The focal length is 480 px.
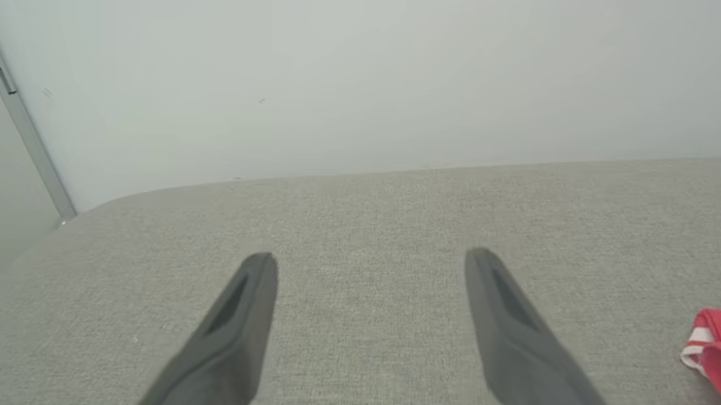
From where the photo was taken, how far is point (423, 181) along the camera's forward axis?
0.452m

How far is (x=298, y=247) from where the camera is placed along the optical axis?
1.193ft

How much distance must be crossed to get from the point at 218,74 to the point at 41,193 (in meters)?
0.332

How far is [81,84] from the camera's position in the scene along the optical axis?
26.77 inches

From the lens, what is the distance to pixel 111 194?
29.97 inches

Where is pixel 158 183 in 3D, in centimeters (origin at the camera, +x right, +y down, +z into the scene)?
(-30.0, -2.9, 73.9)

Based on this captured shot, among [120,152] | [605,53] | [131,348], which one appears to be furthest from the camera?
[120,152]

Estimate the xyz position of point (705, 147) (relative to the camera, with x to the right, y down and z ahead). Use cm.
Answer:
(45.8, -7.5, 59.5)

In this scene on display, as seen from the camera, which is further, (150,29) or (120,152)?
(120,152)

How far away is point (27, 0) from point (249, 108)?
303 mm

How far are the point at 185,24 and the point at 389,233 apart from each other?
0.430 meters

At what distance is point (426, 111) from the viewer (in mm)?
629

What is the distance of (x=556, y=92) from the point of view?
23.35 inches

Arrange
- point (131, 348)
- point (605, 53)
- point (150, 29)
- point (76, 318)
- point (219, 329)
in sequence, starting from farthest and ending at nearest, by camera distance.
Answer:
1. point (150, 29)
2. point (605, 53)
3. point (76, 318)
4. point (131, 348)
5. point (219, 329)

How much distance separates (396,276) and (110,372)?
0.584 feet

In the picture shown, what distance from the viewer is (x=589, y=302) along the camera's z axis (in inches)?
10.46

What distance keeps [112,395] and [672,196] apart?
41.4 centimetres

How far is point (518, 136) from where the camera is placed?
0.625m

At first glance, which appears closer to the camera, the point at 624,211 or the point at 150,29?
the point at 624,211

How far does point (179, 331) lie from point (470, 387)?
178 mm

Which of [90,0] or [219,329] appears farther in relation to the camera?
[90,0]

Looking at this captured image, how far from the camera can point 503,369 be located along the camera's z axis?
78mm

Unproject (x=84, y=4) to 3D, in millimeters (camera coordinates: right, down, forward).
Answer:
(-344, -248, 627)
